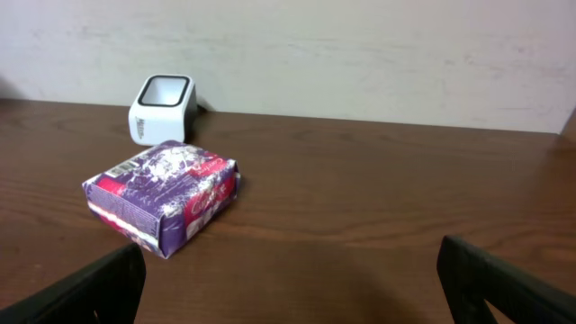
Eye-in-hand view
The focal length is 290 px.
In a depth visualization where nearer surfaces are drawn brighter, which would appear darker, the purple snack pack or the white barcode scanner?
the white barcode scanner
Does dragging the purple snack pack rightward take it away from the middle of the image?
no
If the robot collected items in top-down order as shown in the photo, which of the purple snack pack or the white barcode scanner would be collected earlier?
the white barcode scanner
